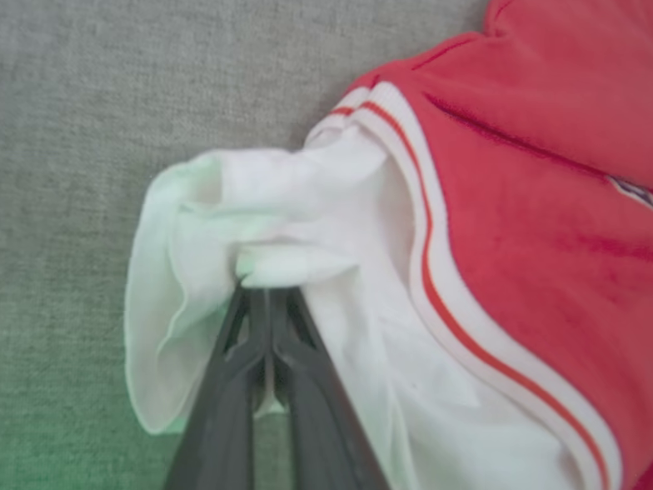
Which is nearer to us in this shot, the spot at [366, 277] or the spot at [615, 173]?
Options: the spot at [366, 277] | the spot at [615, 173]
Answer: the spot at [366, 277]
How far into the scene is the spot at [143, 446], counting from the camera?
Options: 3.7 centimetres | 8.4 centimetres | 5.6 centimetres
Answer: 8.4 centimetres
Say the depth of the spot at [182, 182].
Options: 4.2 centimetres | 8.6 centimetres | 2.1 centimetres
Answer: 8.6 centimetres
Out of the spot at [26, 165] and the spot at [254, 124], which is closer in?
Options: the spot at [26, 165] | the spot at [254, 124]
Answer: the spot at [26, 165]
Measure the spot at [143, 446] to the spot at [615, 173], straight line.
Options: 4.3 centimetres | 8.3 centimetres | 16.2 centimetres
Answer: 16.2 centimetres
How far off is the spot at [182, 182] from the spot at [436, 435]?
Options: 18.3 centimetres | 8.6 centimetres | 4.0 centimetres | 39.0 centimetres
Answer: 8.6 centimetres
